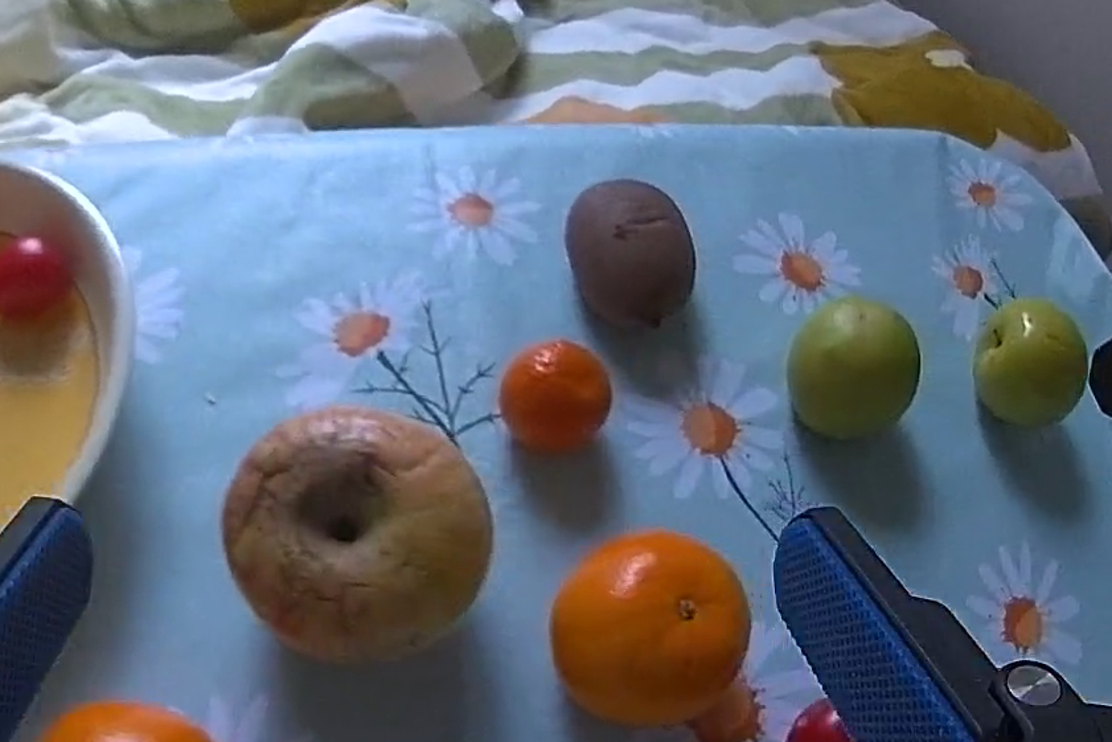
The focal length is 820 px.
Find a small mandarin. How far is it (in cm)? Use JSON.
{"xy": [553, 396], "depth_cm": 25.7}
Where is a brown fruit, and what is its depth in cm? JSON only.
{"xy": [630, 250], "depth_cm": 29.2}
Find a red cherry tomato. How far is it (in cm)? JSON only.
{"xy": [24, 277], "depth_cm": 27.1}
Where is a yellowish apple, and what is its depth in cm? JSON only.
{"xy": [358, 532], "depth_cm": 20.0}
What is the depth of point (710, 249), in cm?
33.9
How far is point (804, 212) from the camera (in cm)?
35.9
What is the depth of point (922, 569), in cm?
24.9
